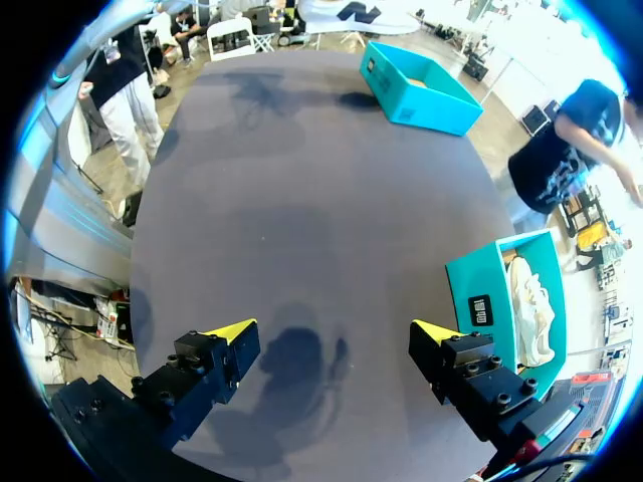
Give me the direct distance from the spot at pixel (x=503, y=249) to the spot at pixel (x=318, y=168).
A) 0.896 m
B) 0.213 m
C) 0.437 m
C
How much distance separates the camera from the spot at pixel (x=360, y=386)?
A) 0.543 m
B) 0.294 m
B
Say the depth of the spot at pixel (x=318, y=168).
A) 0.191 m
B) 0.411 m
B
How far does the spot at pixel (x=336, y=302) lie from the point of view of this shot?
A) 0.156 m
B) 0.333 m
B
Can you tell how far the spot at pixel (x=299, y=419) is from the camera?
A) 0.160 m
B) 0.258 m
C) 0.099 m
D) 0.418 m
B
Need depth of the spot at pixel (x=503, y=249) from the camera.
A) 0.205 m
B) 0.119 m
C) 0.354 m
C
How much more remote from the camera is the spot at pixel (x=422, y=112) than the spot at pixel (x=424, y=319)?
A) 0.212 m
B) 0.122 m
B
